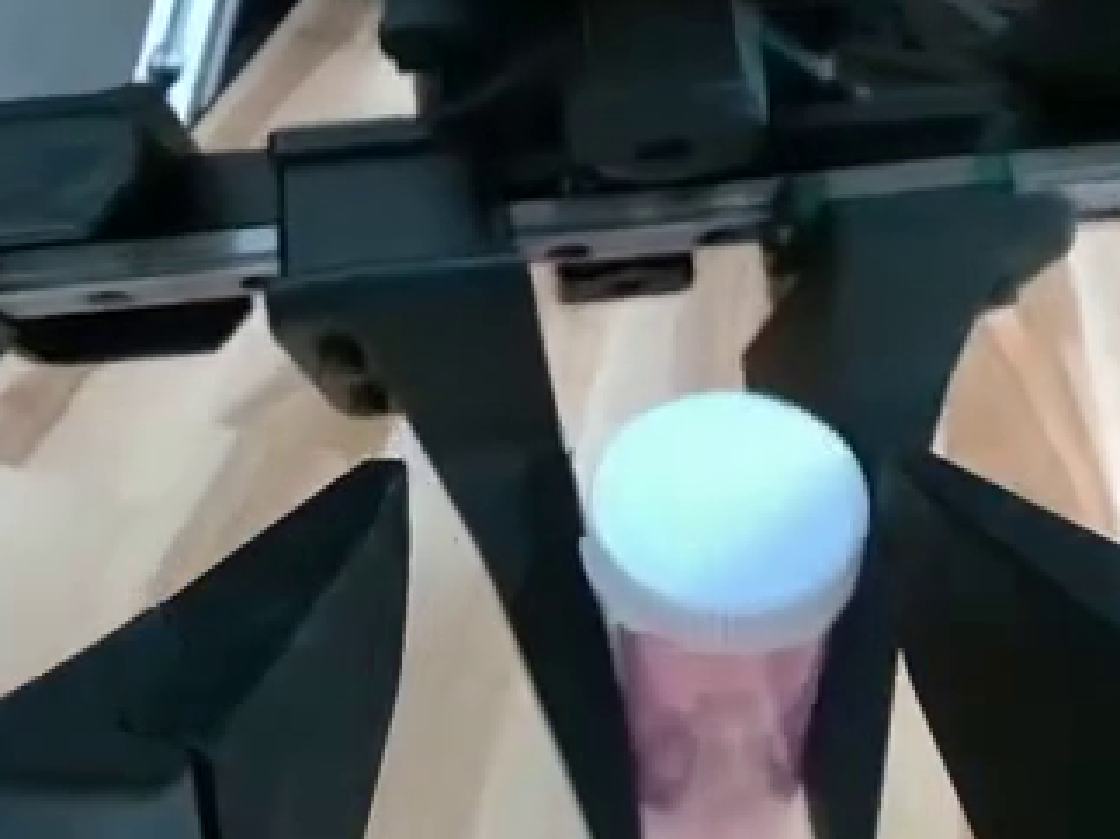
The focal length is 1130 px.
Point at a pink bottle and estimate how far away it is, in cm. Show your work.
Pixel: (726, 539)
Opposite edges: (597, 599), (819, 654)
Apparent span = √((819 - 597)² + (654 - 599)²) = 229 px
Actual span ≈ 2.3 cm
Distance = focal length × actual span / apparent span = 1130 × 2.3 / 229 = 11.3 cm
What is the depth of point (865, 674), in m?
0.122
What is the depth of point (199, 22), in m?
0.347
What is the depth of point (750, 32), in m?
0.123
